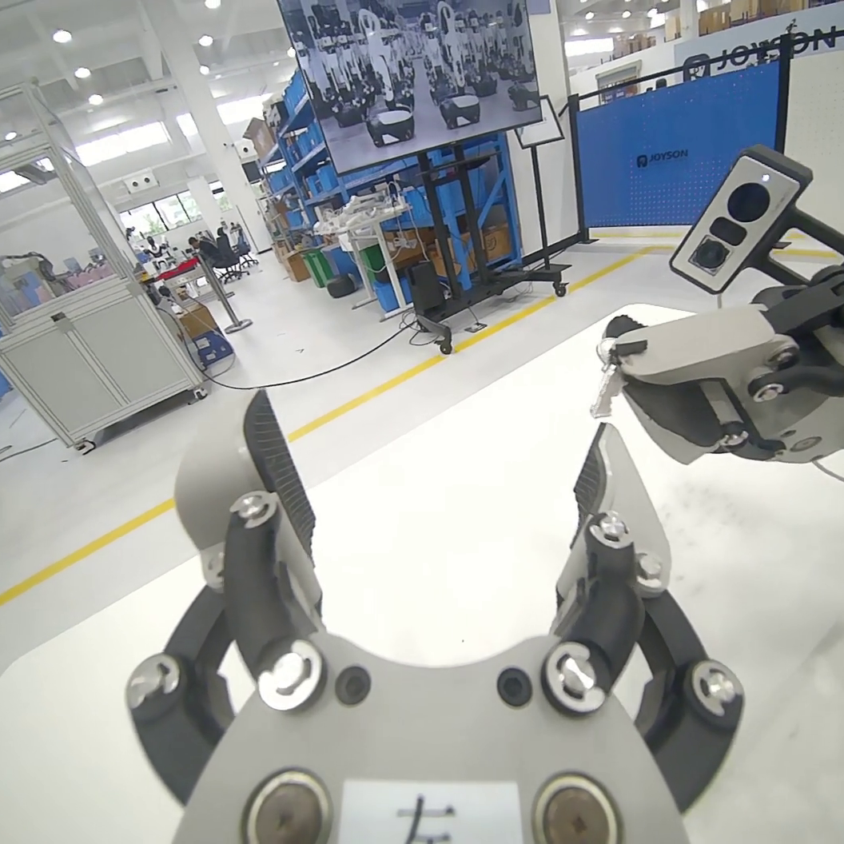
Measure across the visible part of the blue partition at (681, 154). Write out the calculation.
Physical span ≈ 131.7 cm
Edge pixels: (582, 178), (775, 133)
Span in the image = √((775 − 582)² + (178 − 133)²) = 198 px
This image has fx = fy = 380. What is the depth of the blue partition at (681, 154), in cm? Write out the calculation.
Distance from the camera = focal length × physical span / span in the image = 380 × 131.7 / 198 = 252.8 cm
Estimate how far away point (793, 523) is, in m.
0.288
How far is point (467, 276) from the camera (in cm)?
290.6
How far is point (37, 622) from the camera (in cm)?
135.0
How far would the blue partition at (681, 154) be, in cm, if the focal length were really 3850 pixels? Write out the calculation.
Distance from the camera = focal length × physical span / span in the image = 3850 × 131.7 / 198 = 2560.8 cm
